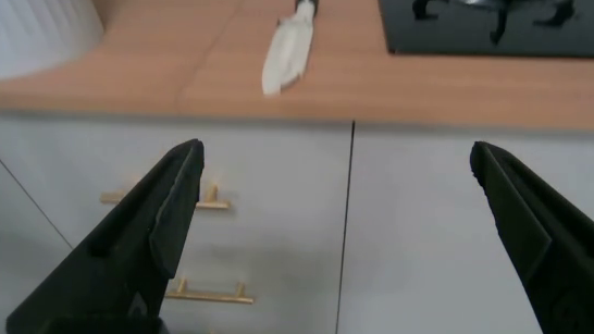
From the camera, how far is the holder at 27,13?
0.333 m
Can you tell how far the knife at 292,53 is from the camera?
0.336 m
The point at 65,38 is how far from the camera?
0.368 m
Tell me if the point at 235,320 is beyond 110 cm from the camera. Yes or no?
no
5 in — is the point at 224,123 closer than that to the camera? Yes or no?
no
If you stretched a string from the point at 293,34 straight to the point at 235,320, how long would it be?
0.556 m
